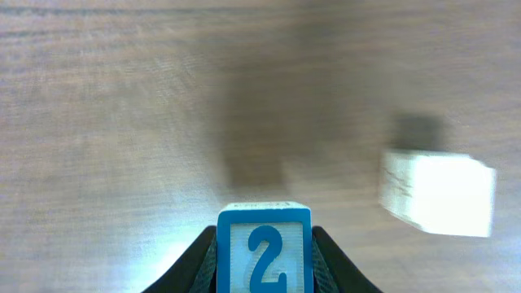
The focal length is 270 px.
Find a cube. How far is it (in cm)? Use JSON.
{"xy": [438, 194], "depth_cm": 11.6}
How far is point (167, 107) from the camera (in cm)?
14.1
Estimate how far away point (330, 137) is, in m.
0.145
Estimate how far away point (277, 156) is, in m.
0.144
